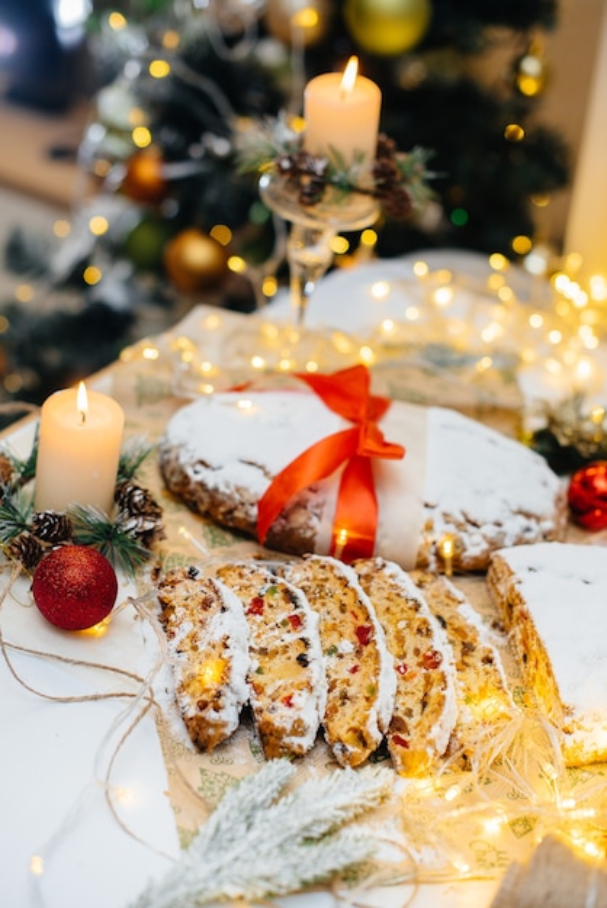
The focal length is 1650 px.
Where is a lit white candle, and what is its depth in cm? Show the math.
Location: (79, 450)
Edge pixels: (64, 509), (83, 385)
Apparent size = √((83 - 64)² + (509 - 385)²) = 125 px
Real size ≈ 8.2 cm
Distance from the camera = focal length × real size / apparent size = 1650 × 8.2 / 125 = 108.2 cm
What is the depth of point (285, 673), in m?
1.007
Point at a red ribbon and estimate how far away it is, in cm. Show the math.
Location: (333, 457)
Edge pixels: (331, 553), (357, 366)
Apparent size = √((357 - 331)² + (553 - 366)²) = 189 px
Real size ≈ 13.0 cm
Distance from the camera = focal length × real size / apparent size = 1650 × 13.0 / 189 = 113.5 cm
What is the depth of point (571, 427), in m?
1.272
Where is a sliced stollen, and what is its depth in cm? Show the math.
Location: (411, 666)
Edge pixels: (391, 562), (432, 768)
Apparent size = √((432 - 391)² + (768 - 562)²) = 210 px
Real size ≈ 13.0 cm
Distance from the camera = focal length × real size / apparent size = 1650 × 13.0 / 210 = 102.1 cm
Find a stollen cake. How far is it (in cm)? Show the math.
Location: (408, 486)
Edge pixels: (159, 448), (565, 506)
Apparent size = √((565 - 159)² + (506 - 448)²) = 410 px
Real size ≈ 28.9 cm
Distance from the camera = focal length × real size / apparent size = 1650 × 28.9 / 410 = 116.3 cm
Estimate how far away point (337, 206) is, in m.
1.228
